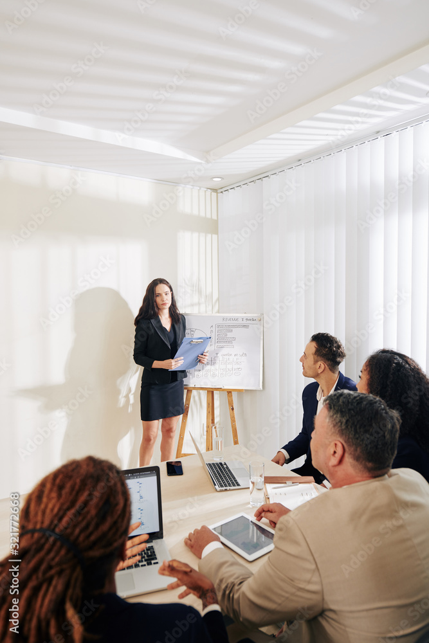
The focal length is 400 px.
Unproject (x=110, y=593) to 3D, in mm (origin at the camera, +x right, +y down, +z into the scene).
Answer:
(-217, 571, 831)

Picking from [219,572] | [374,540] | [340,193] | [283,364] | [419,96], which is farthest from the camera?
[283,364]

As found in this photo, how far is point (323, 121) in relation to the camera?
260 centimetres

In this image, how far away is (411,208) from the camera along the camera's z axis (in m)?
2.56

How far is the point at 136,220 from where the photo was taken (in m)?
3.73

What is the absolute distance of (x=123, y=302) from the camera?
12.1 ft

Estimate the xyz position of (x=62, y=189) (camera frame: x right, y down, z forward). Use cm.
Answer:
(-128, -111, 332)

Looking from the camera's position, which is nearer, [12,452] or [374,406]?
[374,406]

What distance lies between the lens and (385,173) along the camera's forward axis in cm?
269

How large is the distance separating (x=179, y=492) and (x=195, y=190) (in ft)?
10.3

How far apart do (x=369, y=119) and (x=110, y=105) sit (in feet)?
5.45

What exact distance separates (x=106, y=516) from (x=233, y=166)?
10.5 feet

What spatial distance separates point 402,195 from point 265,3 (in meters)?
1.48

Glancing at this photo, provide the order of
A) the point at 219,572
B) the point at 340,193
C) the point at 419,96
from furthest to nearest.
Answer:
the point at 340,193, the point at 419,96, the point at 219,572

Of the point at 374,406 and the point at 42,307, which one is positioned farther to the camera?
the point at 42,307

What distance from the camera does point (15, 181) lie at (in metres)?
3.10

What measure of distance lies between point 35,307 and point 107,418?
1177mm

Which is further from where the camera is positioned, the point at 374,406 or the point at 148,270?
the point at 148,270

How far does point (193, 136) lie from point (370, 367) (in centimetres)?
214

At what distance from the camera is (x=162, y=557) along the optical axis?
4.59 feet

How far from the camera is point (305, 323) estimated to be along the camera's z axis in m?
3.31

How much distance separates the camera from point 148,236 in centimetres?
381

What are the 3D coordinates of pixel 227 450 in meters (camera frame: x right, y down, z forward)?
(0.08, 0.78, 2.38)
